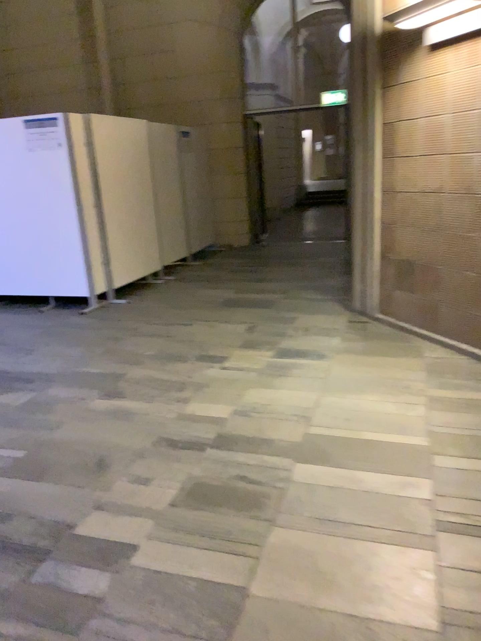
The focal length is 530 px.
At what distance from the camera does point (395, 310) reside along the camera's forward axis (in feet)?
14.3

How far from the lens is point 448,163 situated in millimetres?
3582

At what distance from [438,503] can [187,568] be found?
102cm

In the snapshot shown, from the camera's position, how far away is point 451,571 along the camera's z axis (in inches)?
70.5

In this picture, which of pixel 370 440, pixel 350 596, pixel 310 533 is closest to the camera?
pixel 350 596

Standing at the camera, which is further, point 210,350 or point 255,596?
point 210,350

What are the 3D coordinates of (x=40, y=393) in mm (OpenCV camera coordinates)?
(-1320, 528, 3537)

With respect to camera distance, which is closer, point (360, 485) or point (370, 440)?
point (360, 485)

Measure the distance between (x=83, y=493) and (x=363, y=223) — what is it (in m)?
3.16

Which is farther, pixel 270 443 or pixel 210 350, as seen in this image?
pixel 210 350

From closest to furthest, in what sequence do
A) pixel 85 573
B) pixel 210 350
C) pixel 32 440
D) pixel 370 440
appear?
pixel 85 573, pixel 370 440, pixel 32 440, pixel 210 350

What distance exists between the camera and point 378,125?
416 cm

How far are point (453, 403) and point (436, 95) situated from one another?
2070 millimetres

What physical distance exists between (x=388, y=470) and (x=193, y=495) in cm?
87

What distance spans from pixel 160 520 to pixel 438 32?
3363mm

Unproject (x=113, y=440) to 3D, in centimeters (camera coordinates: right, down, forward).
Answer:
(-67, 67, 282)

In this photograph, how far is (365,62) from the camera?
167 inches

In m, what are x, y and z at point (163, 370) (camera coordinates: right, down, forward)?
(-0.54, 0.41, 3.79)

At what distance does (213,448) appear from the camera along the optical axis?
2666 millimetres

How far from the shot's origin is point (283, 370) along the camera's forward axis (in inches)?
143

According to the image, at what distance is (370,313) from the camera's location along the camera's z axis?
15.3 feet

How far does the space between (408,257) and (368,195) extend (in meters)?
0.64

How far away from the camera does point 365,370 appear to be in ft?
11.6
